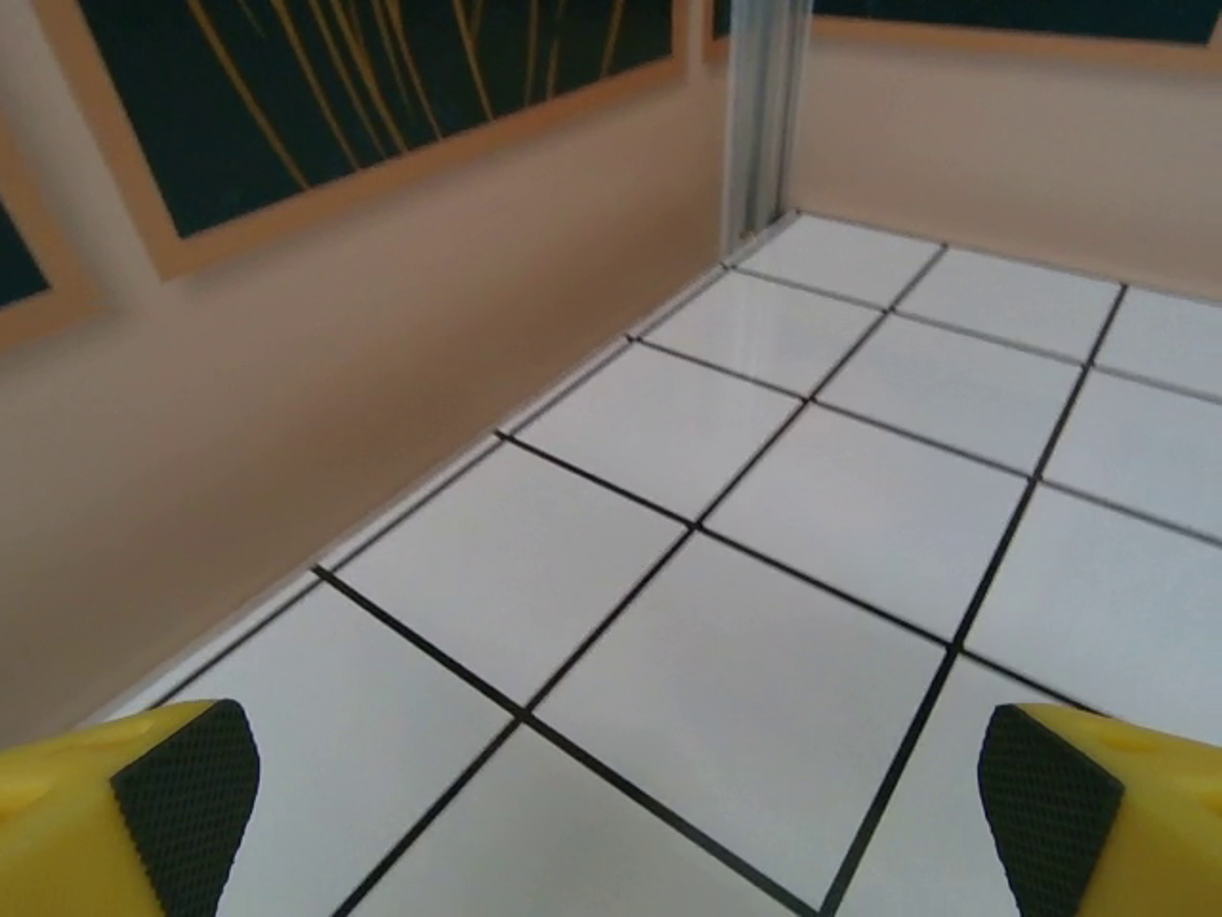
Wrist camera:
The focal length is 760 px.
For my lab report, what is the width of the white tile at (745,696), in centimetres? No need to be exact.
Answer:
9
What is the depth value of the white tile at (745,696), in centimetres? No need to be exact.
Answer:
24
